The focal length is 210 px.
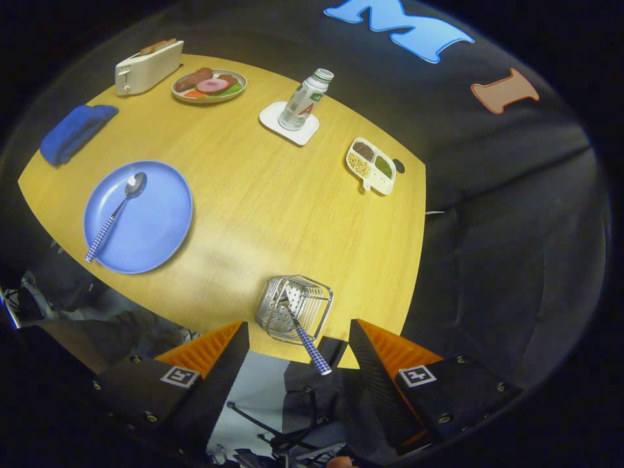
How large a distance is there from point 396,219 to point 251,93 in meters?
0.545

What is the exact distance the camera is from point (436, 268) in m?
0.655

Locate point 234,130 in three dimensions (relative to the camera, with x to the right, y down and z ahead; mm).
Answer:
(-162, -259, 388)

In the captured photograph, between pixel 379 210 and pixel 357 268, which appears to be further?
pixel 379 210

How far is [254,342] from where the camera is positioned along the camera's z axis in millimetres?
313

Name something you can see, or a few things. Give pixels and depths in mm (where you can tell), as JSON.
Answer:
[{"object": "fork", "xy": [305, 335]}, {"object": "round light-blue plate", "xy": [155, 225], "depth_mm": 274}, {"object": "steel spoon", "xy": [116, 214]}, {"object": "yellow wooden tabletop", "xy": [272, 195], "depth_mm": 389}]

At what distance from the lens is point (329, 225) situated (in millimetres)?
426

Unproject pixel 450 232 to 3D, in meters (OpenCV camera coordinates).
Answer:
(0.497, -0.012, 0.648)

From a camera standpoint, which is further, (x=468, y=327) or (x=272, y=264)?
(x=468, y=327)

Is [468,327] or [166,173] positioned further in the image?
[468,327]

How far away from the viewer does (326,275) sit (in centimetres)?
39.7

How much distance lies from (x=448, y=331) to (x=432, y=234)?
411 millimetres

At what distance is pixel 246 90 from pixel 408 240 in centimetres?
63.7

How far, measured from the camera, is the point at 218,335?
108 mm

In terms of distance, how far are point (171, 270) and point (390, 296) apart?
0.451 m

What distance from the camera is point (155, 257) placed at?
0.847 feet

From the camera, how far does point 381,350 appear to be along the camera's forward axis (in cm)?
9.6

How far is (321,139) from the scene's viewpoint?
1.582ft
